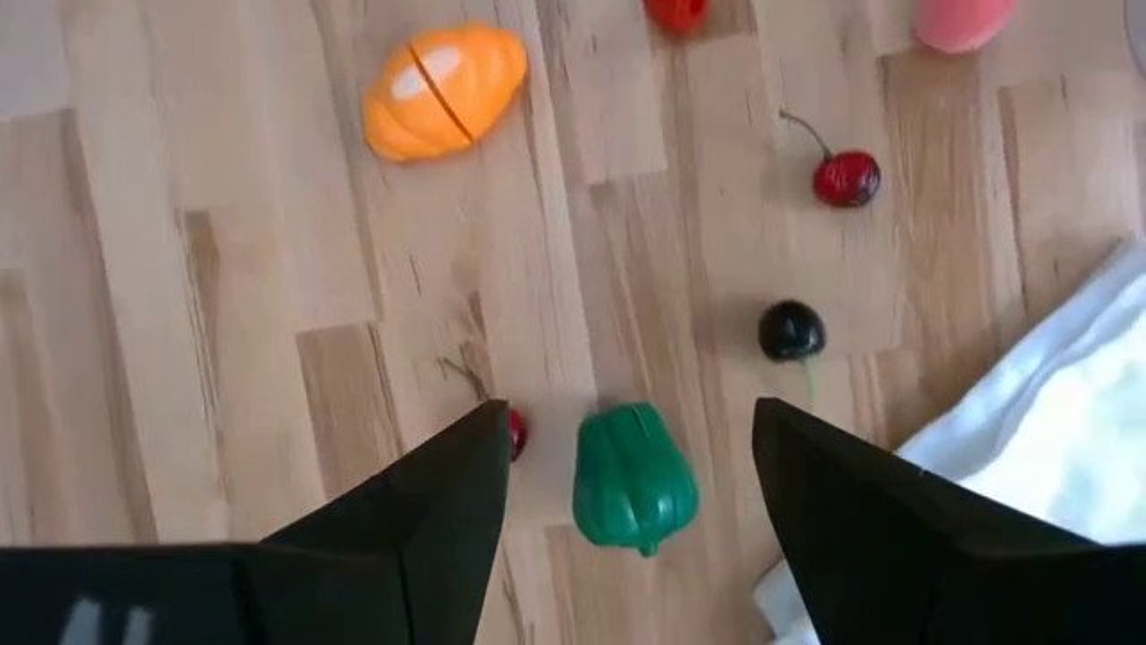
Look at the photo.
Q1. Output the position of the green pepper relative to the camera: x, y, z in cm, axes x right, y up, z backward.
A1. (1.9, -5.4, -21.0)

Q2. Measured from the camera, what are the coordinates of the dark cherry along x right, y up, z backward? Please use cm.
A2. (7.9, -0.3, -22.4)

